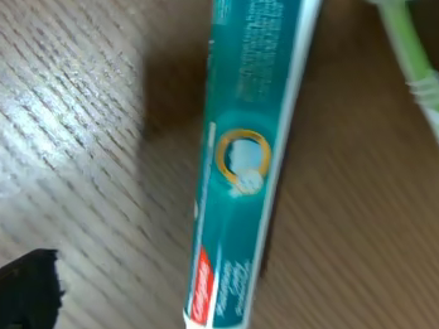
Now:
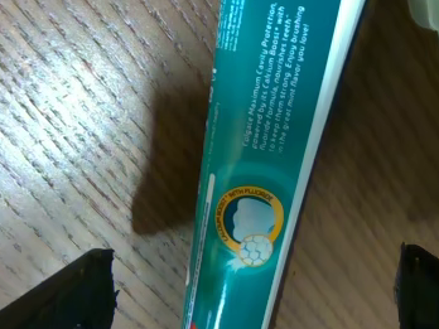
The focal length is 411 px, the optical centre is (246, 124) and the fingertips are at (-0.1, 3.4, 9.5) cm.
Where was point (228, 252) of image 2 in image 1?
[227, 183]
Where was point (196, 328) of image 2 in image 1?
[204, 250]
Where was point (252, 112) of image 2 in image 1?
[242, 71]
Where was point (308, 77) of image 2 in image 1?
[284, 43]
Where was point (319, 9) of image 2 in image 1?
out of view
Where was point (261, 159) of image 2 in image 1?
[251, 108]
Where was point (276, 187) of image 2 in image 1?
[263, 129]
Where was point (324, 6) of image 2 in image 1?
out of view
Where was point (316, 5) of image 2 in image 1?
out of view
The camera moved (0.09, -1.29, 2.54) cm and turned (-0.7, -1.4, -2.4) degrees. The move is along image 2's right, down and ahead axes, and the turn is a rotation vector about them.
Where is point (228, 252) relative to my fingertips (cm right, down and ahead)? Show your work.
Match in image 1: (227, 183)
Lens distortion: small
With the camera's turn undone = (227, 183) rotated by (0.7, 1.4, 2.4) degrees = (235, 177)
Disparity in y = 177 − 252 = -75 px
Pixels from centre = 177 − 124 = 53 px
Depth = (focal length × move down − pixels from centre × move ahead) ÷ disparity = (411 × (-1.29) − 53 × 2.54) ÷ (-75) = (-530.19 − 134.62) ÷ (-75) = -664.81 ÷ (-75) = 8.9 cm
Right of the camera = (x − centre x) × depth ÷ focal length = (228 − 246) × 8.9 ÷ 411 = -0.4 cm
Down from the camera = (y − centre y) × depth ÷ focal length = (252 − 124) × 8.9 ÷ 411 = 2.8 cm
From the fingertips = (right, down, depth) − fingertips = (-0.4, 2.8, 8.9) − (-0.1, 3.4, 9.5) = (-0.3, -0.6, -0.6) cm
Between the fingers? yes
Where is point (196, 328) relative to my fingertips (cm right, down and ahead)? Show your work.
Match in image 1: (204, 250)
Lens distortion: small
With the camera's turn undone = (204, 250) rotated by (0.7, 1.4, 2.4) degrees = (209, 243)
Disparity in y = 243 − 328 = -85 px
Pixels from centre = 243 − 124 = 119 px
Depth = (focal length × move down − pixels from centre × move ahead) ÷ disparity = (411 × (-1.29) − 119 × 2.54) ÷ (-85) = (-530.19 − 302.26) ÷ (-85) = -832.45 ÷ (-85) = 9.8 cm
Right of the camera = (x − centre x) × depth ÷ focal length = (196 − 246) × 9.8 ÷ 411 = -1.2 cm
Down from the camera = (y − centre y) × depth ÷ focal length = (328 − 124) × 9.8 ÷ 411 = 4.9 cm
From the fingertips = (right, down, depth) − fingertips = (-1.2, 4.9, 9.8) − (-0.1, 3.4, 9.5) = (-1.1, 1.5, 0.3) cm
Between the fingers? maybe
